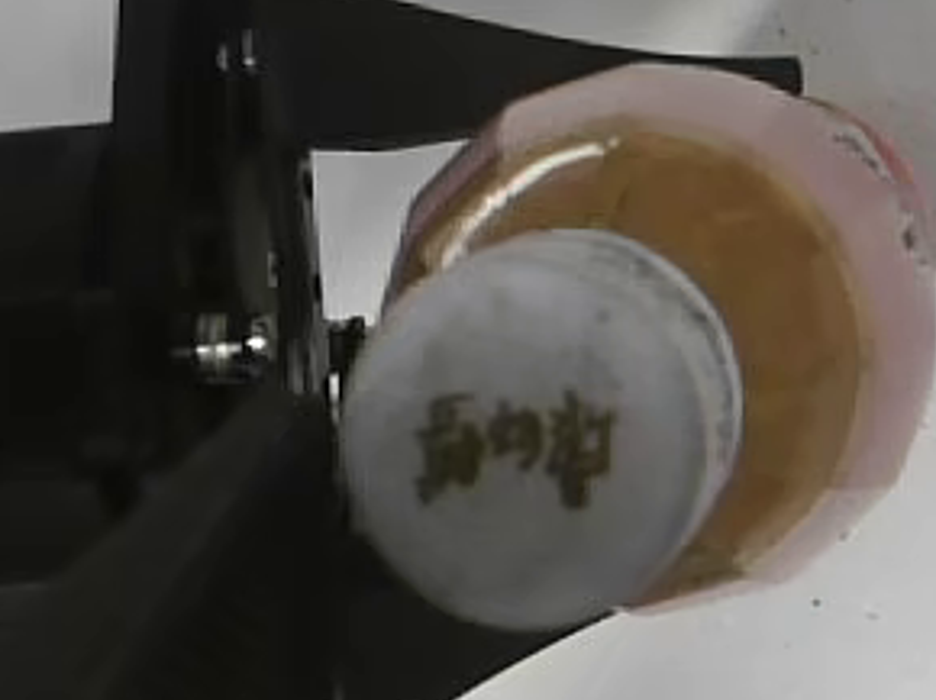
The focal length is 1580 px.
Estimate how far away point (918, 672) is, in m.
0.338
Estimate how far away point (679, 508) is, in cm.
11.8
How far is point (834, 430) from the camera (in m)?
0.156
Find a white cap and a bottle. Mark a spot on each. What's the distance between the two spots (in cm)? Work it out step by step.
White cap: pixel (540, 398), depth ≈ 11.6 cm
Bottle: pixel (640, 379), depth ≈ 11.7 cm
Gap in the image plane ≈ 0.7 cm
Depth gap = 11.7 - 11.6 = 0.1 cm
Distance = √(gap in the image plane² + depth gap²) = √(0.7² + 0.1²) = 0.7 cm
